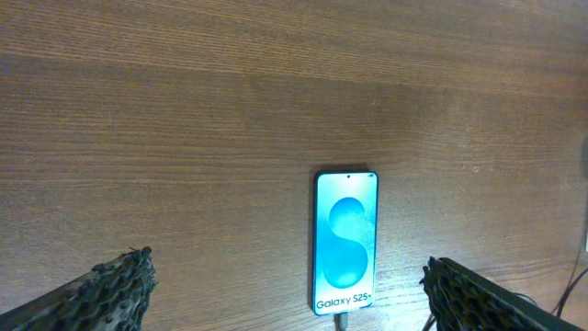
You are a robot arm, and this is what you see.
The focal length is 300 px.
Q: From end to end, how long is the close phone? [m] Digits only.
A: 0.157
